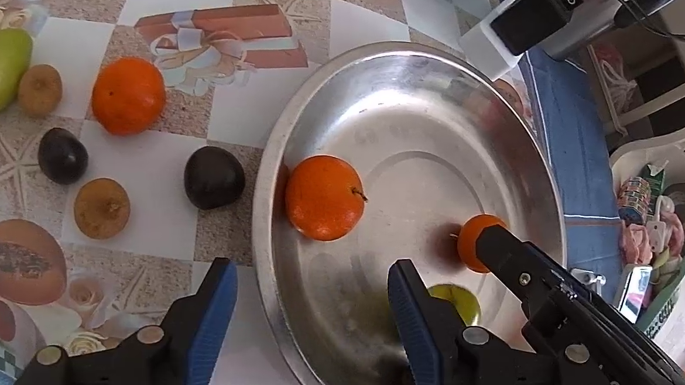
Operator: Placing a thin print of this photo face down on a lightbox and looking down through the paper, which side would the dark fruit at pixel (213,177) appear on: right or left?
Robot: right
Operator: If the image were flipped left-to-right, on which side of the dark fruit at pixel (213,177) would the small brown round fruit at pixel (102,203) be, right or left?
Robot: right
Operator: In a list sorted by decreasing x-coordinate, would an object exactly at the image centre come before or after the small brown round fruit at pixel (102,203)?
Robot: before
